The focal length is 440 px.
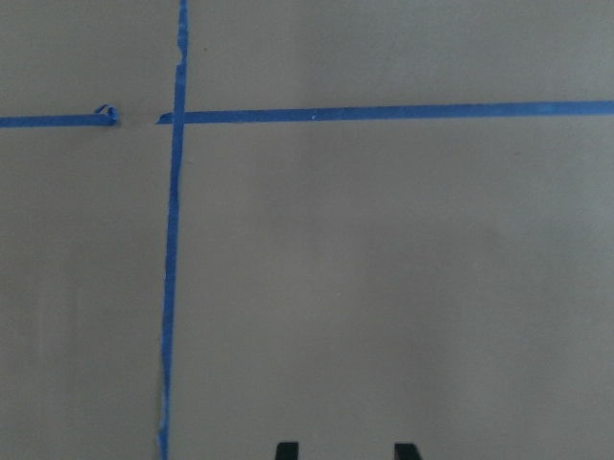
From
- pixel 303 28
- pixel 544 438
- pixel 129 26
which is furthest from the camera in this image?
pixel 129 26

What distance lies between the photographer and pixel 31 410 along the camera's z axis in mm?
371

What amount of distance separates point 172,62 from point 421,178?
22.4 centimetres

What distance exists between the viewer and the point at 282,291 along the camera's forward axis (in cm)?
33.9

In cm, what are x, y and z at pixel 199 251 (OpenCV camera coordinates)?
(-8.7, 1.8, 35.3)

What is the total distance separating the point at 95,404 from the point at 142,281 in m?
0.109

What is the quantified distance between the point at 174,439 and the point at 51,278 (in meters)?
0.169

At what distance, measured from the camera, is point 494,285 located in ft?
1.026

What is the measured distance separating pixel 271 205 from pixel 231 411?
0.531 ft

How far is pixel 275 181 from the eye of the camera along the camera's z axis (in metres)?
0.345

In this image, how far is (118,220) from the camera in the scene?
0.367 metres

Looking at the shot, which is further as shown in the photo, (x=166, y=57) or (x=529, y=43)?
(x=166, y=57)

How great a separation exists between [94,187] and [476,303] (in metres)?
0.317

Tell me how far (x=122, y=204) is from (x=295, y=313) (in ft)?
0.560

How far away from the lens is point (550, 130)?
312mm

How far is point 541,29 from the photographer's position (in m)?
0.317

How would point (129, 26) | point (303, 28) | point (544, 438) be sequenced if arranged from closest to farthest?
point (544, 438) → point (303, 28) → point (129, 26)

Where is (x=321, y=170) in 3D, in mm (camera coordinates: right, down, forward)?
(10, -45, 339)

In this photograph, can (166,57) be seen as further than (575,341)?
Yes

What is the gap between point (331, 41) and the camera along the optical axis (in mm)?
344

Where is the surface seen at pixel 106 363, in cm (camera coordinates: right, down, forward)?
(-16.4, 11.0, 36.2)

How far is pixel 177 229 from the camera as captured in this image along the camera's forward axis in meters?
0.358

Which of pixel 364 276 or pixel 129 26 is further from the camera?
pixel 129 26
